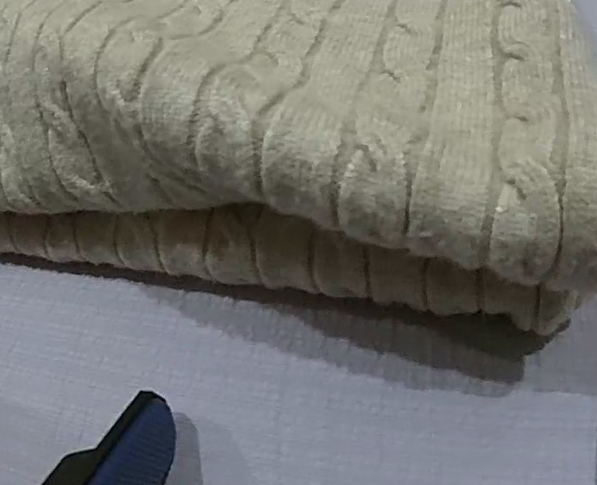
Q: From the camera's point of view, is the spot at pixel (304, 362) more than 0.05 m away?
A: yes
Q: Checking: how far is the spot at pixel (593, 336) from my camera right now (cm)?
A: 11 cm
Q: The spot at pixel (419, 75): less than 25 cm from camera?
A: yes
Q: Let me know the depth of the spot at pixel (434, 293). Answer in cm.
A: 11 cm
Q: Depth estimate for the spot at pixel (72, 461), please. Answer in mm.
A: 82 mm
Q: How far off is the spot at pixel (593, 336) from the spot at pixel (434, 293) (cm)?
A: 4 cm
